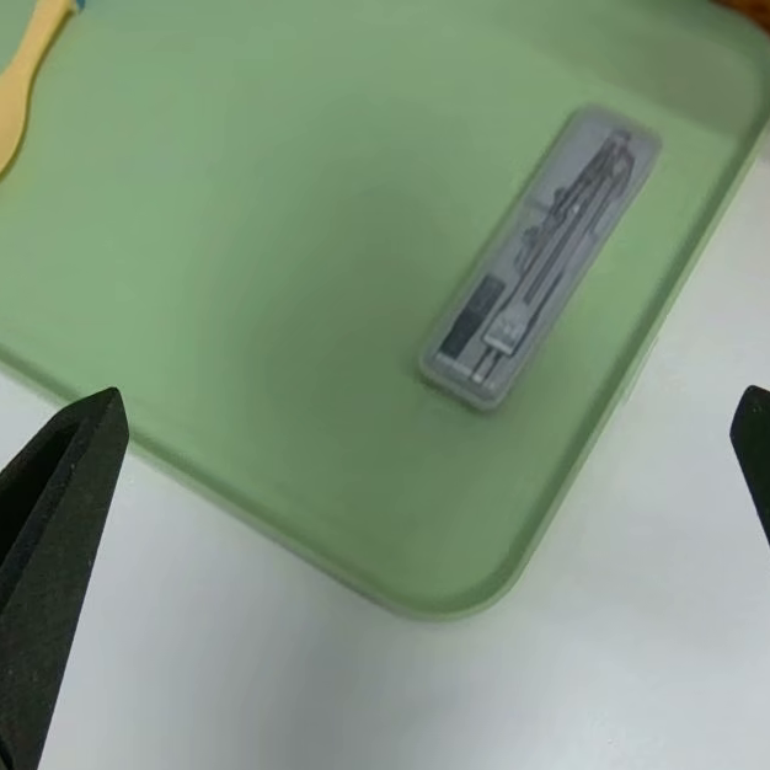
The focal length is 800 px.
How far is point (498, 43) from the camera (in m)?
0.334
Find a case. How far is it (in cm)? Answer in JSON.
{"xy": [544, 257], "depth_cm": 30.7}
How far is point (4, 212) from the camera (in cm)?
34.5
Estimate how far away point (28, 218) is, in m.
0.343
